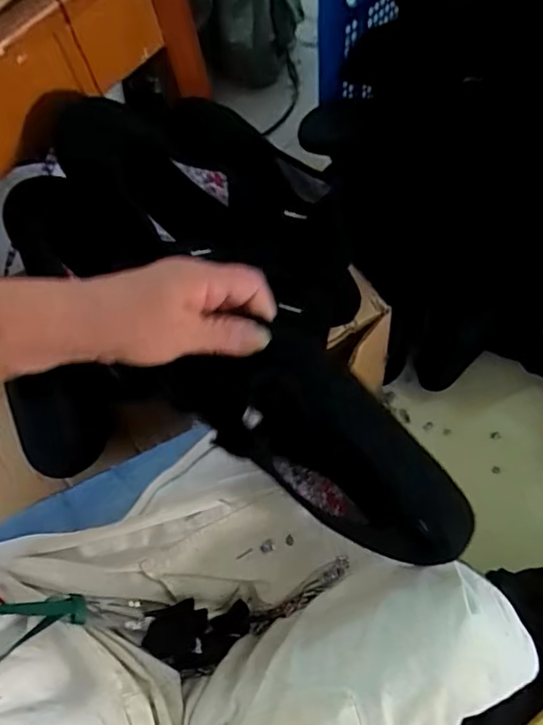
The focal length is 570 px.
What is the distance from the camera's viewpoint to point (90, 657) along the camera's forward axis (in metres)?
0.38

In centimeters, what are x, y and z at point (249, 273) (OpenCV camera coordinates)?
(-1.2, -5.3, 37.5)

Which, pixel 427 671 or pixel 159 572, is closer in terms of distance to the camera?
pixel 427 671

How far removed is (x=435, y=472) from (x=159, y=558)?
0.739 ft

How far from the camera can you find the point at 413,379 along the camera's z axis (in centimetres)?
94.8

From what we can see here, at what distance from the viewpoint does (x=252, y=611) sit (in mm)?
480

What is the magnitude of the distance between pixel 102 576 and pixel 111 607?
25 mm

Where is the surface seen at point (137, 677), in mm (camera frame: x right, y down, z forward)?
(-98, 233, 403)

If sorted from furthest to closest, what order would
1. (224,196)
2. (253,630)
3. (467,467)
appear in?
(467,467), (224,196), (253,630)

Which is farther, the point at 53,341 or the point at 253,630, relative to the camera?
the point at 253,630

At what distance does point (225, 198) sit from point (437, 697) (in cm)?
46.7

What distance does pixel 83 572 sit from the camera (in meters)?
0.43

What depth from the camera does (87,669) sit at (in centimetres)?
36.8

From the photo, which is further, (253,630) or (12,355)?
(253,630)

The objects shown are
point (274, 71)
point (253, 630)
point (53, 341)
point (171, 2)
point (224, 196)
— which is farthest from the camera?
point (274, 71)

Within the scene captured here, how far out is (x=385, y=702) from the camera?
365 millimetres

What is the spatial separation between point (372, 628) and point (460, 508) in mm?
112

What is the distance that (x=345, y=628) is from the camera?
1.318ft

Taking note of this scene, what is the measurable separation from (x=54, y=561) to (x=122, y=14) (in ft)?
1.62

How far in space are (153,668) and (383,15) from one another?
979 mm

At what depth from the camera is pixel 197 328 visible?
0.36m

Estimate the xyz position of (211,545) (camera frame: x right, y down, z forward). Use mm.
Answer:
(-47, 150, 452)

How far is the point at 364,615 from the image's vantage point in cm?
40.5
